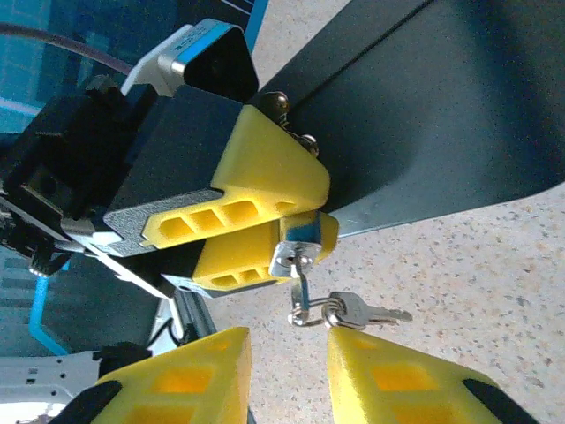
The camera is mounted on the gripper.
Operator: Which way is the dark blue box at <441, 115> from the gripper, left or right? Format: JSON
Robot: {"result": "right"}
Operator: what's the in-plane offset to the small silvery padlock at <296, 250> from the tool tip's line
Give it in cm. Format: JSON Positive means right and down.
Robot: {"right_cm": 0.3, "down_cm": -0.7}
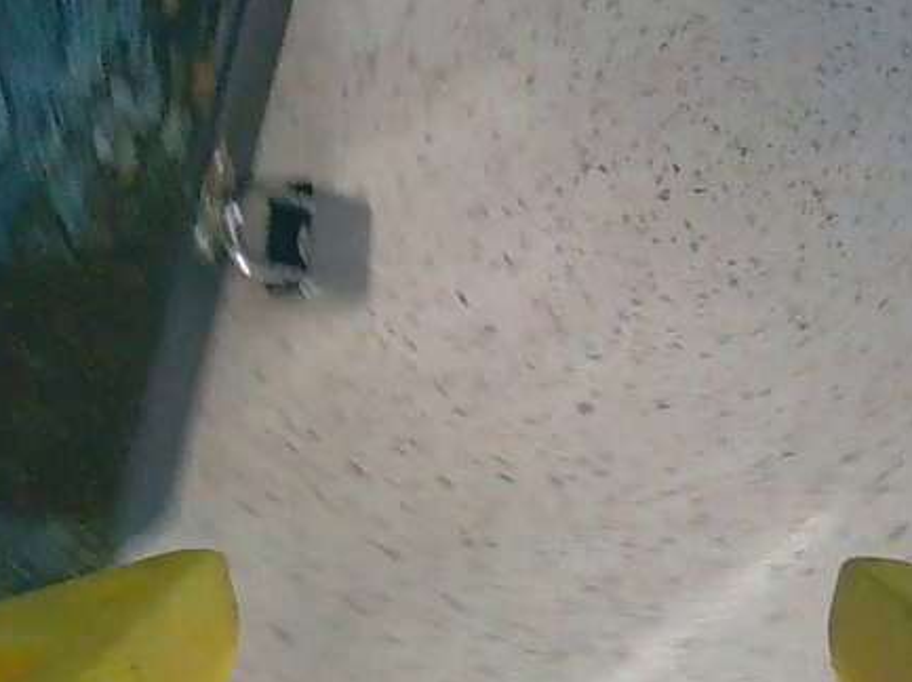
Operator: Which way is the box at <57, 110> from the gripper, left or right? Format: JSON
Robot: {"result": "left"}
